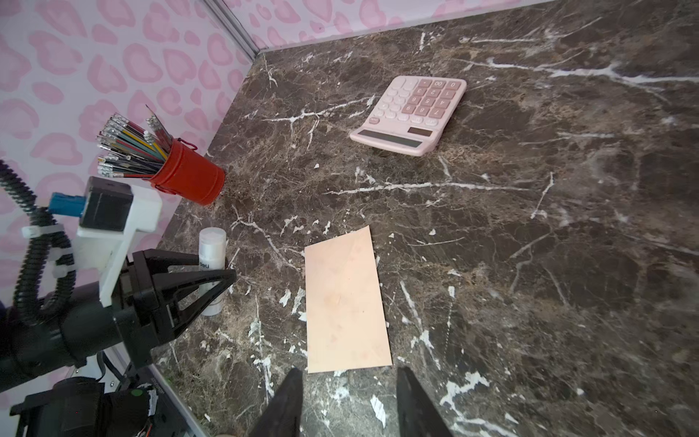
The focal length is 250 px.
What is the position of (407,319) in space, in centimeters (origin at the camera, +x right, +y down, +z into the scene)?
(7.0, 11.0, 28.5)

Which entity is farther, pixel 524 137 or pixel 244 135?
pixel 244 135

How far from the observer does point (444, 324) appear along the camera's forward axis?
26.7 cm

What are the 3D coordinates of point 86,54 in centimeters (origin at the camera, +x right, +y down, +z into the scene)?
(-51.6, -30.5, 48.5)

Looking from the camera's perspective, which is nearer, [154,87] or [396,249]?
[396,249]

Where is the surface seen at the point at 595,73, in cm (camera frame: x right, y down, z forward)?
(28.9, -15.9, 28.5)

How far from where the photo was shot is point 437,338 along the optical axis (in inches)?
10.47

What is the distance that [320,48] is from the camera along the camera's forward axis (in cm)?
55.8

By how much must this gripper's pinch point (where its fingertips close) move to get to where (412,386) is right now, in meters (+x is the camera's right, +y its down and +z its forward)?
(0.021, -0.003, -0.020)

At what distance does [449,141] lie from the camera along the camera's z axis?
1.106ft

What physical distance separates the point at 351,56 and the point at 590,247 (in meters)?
0.478

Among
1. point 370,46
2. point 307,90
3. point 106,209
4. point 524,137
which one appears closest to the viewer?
point 106,209

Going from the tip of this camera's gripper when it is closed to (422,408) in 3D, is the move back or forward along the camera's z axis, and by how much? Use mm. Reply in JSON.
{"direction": "back", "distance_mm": 28}

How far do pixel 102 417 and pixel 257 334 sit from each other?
228 mm

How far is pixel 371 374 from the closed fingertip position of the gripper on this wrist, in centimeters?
22.3

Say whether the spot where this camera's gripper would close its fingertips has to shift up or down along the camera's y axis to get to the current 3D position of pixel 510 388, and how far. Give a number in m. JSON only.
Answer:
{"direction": "down", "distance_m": 0.096}

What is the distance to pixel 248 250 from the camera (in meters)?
0.437

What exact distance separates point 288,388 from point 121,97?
2.385ft

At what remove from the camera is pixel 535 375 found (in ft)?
0.728

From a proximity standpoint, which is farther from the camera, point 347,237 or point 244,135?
point 244,135

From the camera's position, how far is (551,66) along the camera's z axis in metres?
0.309

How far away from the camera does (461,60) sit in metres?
0.373

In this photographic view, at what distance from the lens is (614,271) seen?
0.222m

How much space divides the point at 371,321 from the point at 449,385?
98 mm

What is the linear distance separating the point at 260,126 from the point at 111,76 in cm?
31.6

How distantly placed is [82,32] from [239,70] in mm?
326

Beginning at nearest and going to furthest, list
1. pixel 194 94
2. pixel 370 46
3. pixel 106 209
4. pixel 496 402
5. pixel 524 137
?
pixel 106 209, pixel 496 402, pixel 524 137, pixel 370 46, pixel 194 94
